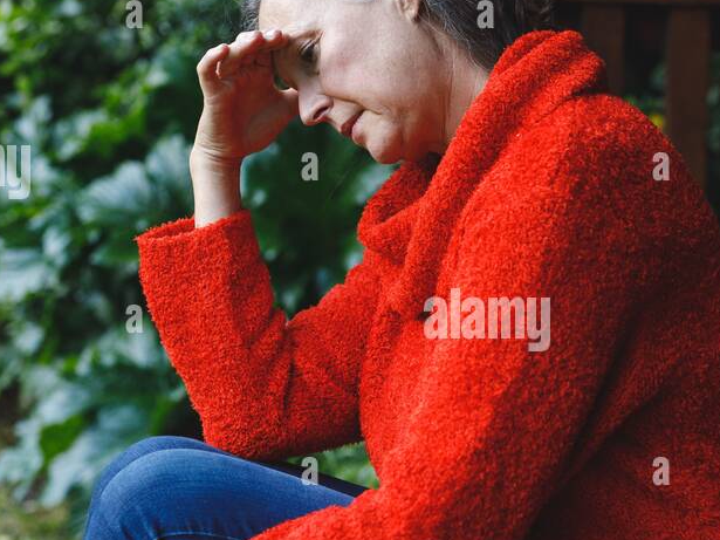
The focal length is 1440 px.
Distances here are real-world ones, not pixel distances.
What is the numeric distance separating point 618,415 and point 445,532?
0.61 feet

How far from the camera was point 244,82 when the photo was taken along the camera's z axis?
1.57 metres

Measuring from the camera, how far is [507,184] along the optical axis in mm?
1170

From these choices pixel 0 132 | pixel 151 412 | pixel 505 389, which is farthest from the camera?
pixel 0 132

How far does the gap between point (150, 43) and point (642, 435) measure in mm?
3002

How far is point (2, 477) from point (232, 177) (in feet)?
6.38

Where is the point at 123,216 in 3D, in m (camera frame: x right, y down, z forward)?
(-0.52, -0.12, 3.24)

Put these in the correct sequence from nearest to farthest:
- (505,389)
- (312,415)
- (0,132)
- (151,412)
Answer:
1. (505,389)
2. (312,415)
3. (151,412)
4. (0,132)

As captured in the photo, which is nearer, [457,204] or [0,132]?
[457,204]

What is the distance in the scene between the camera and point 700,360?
1192 mm

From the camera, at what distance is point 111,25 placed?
4.21 m

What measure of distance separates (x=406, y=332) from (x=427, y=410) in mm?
231

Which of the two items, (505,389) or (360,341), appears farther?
(360,341)

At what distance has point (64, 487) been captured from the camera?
3.05 meters

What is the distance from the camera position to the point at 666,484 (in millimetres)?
1211

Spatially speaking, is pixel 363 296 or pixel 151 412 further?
pixel 151 412

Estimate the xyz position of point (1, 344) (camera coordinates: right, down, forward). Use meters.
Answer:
(-1.12, 0.24, 4.63)

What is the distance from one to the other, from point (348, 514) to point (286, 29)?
0.50 meters

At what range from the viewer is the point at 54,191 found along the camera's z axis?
360 cm

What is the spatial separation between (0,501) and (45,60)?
1260mm

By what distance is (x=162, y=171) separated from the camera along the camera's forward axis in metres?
3.28

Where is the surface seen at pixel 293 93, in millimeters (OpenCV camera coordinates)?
(-72, -192, 1602)

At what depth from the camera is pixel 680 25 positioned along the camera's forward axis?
105 inches
